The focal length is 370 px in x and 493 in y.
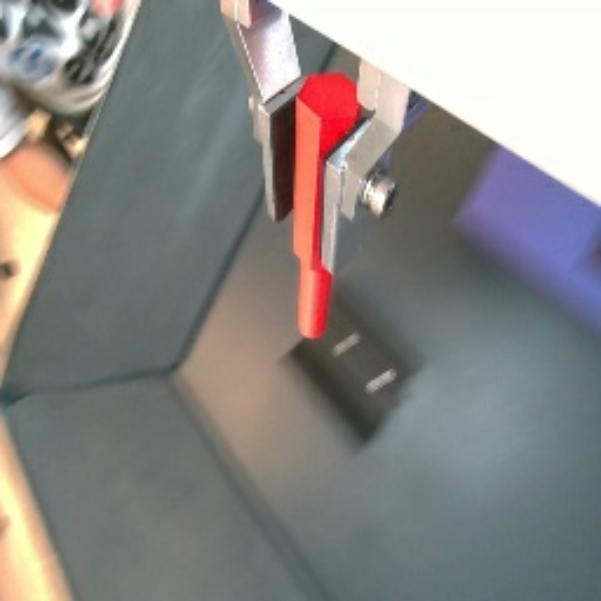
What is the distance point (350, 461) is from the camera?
1.385 ft

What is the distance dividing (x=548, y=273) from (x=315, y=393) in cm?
25.6

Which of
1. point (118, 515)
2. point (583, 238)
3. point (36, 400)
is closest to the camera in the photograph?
point (583, 238)

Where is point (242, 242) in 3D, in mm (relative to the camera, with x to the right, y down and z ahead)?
(-71, -60, 511)

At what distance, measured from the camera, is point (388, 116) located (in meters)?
0.105

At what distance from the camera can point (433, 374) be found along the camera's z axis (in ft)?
1.277

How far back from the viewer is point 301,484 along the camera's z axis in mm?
446

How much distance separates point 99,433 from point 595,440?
0.556 m

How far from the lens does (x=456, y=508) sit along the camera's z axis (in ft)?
1.214

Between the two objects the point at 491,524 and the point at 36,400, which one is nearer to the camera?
the point at 491,524

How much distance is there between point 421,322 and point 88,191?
42.1cm

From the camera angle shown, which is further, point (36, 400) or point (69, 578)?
point (36, 400)

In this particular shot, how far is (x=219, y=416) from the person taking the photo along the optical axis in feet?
1.667

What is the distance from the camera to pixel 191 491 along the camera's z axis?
0.463 m

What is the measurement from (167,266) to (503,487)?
43.9 cm

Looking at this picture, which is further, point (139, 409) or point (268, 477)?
point (139, 409)

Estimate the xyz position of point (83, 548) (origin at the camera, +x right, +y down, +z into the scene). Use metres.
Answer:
(-0.243, 0.216, 0.419)

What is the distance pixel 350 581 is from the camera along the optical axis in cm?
41.1

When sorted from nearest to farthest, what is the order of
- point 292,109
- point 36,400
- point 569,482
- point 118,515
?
point 292,109 < point 569,482 < point 118,515 < point 36,400

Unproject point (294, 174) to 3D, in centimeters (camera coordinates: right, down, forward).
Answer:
(0.0, -3.7, 14.3)

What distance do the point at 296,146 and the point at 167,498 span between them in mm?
427

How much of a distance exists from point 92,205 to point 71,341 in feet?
0.486

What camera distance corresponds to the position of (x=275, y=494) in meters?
0.461
